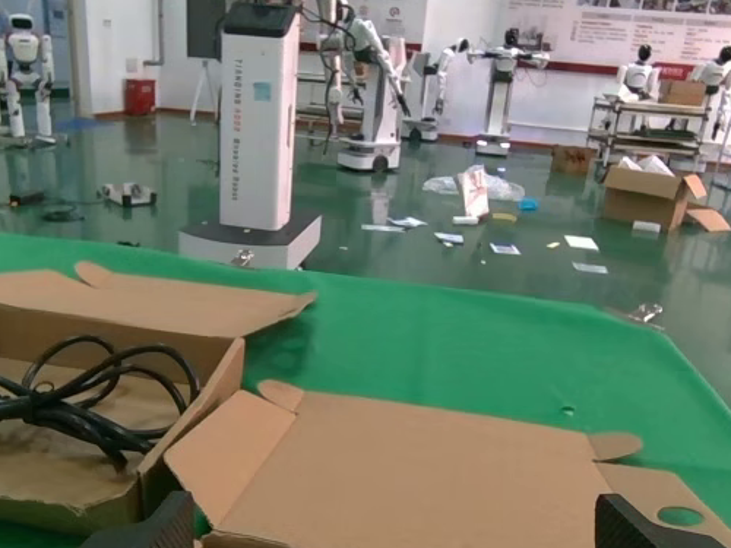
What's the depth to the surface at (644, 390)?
about 1.9 feet
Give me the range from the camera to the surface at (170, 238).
about 10.9 feet
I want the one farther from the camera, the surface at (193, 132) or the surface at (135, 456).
the surface at (193, 132)
